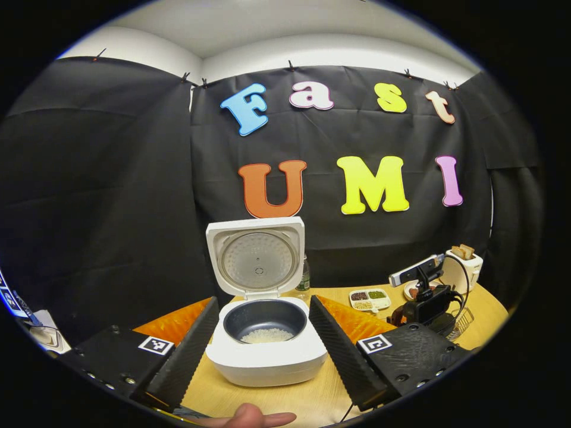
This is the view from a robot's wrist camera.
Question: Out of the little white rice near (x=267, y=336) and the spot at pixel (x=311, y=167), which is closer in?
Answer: The little white rice near (x=267, y=336)

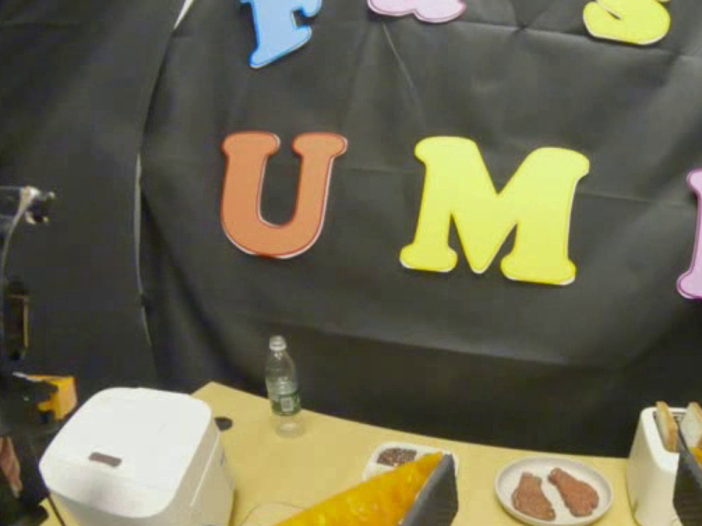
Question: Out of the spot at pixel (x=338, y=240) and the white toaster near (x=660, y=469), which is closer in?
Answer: The white toaster near (x=660, y=469)

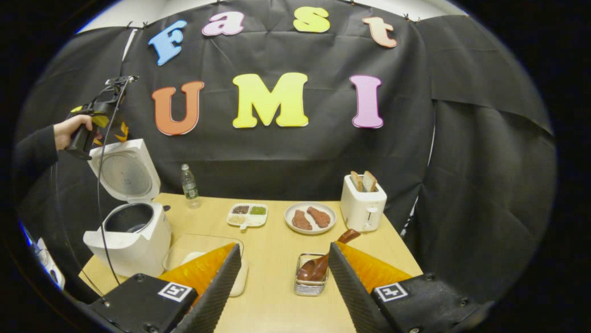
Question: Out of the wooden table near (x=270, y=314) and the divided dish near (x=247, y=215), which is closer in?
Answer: The wooden table

